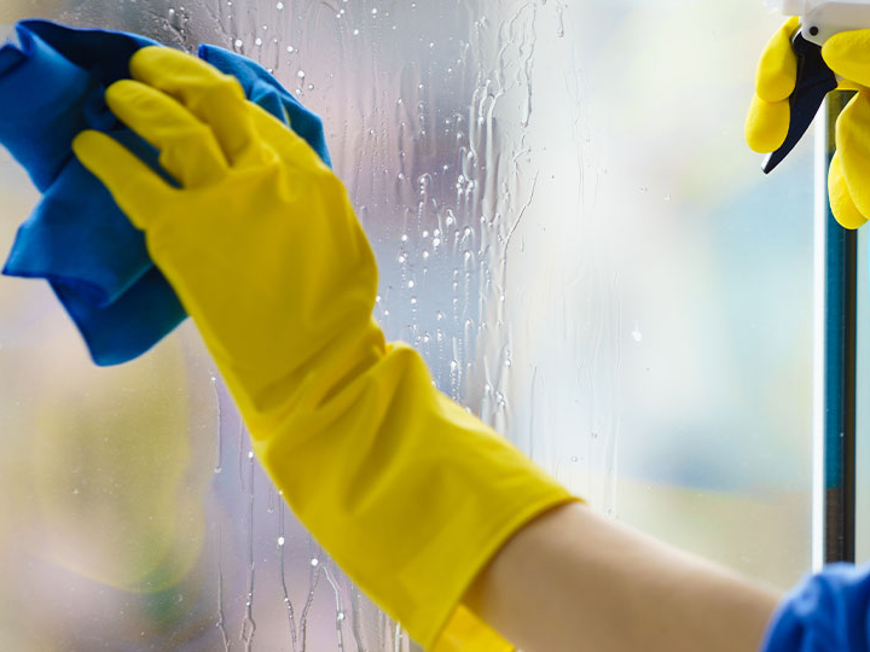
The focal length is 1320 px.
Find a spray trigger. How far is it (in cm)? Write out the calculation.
Pixel: (804, 95)
Edges: (766, 173), (818, 45)
Span in pixels = √((818 − 766)² + (173 − 45)²) = 138 px
True span ≈ 6.0 cm
Depth = focal length × true span / span in pixels = 1320 × 6.0 / 138 = 57.4 cm
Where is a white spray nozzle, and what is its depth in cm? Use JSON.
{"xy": [866, 11], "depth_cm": 54.0}
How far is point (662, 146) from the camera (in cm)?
65.5
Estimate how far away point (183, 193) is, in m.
0.396
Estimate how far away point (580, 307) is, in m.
0.636
